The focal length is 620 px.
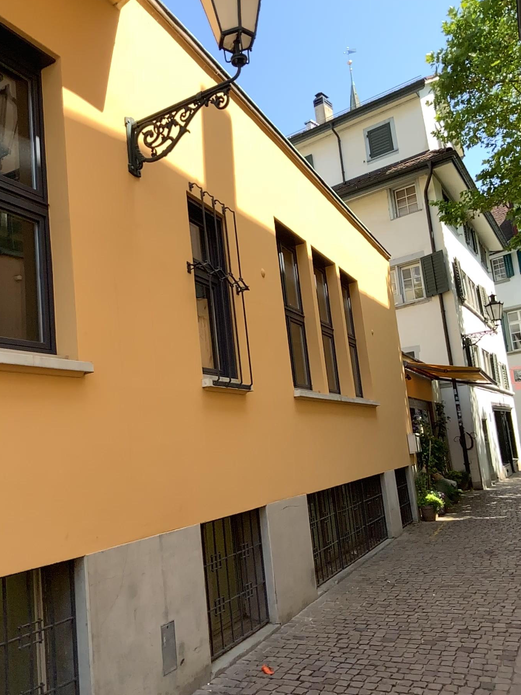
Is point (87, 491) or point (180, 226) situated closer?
point (87, 491)

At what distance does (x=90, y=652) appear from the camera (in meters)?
3.38

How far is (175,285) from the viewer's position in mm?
4750

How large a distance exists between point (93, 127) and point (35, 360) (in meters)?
1.76

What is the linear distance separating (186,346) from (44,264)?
4.36ft

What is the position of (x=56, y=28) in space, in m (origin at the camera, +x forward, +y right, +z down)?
(4.01, -1.32, -2.05)

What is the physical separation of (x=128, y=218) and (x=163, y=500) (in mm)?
1969

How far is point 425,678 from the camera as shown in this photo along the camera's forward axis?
12.8 feet

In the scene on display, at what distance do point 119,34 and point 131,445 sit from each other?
304cm

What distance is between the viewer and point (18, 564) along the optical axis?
3.05m

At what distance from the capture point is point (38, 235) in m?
3.85

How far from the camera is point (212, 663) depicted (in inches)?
171

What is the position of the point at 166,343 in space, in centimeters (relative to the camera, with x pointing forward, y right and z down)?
(452, -69, -3)

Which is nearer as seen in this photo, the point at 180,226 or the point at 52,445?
the point at 52,445

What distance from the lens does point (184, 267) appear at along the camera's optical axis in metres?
4.92

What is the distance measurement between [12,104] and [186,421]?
2.44m

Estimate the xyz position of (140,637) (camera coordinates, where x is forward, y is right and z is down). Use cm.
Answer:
(369, -72, 173)

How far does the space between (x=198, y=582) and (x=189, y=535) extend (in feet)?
1.15

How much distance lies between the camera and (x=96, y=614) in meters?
3.48

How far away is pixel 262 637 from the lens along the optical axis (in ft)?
16.2
